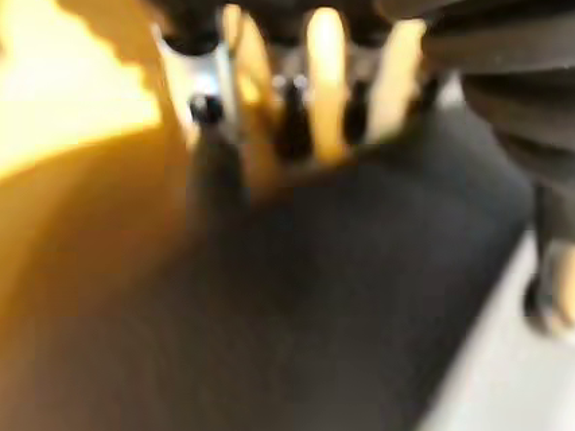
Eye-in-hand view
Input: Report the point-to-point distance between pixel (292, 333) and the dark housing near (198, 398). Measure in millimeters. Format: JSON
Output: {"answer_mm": 21}
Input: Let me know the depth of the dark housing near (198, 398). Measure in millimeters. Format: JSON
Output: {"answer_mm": 70}
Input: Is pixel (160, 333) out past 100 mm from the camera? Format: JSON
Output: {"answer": false}
